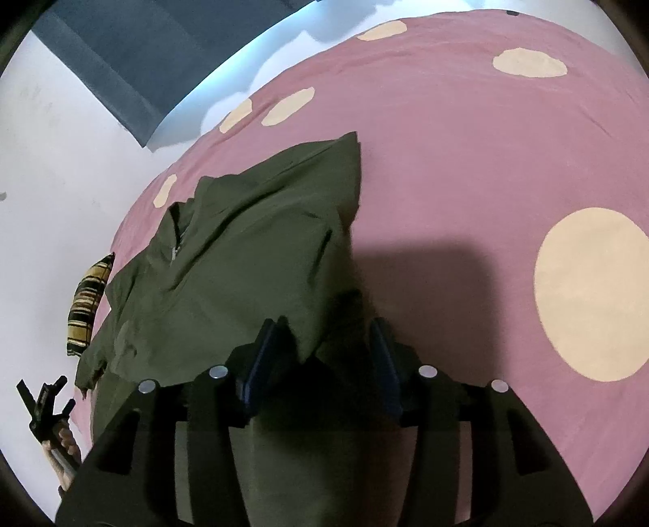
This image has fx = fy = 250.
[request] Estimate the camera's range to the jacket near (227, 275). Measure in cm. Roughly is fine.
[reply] 19 cm
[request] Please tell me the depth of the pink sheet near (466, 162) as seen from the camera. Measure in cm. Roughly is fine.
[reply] 14 cm
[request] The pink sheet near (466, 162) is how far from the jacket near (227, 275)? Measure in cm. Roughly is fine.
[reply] 20 cm
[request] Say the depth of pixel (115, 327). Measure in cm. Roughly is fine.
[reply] 32 cm
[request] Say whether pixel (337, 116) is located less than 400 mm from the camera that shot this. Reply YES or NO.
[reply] YES
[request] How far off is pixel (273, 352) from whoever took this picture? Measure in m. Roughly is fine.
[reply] 0.10 m
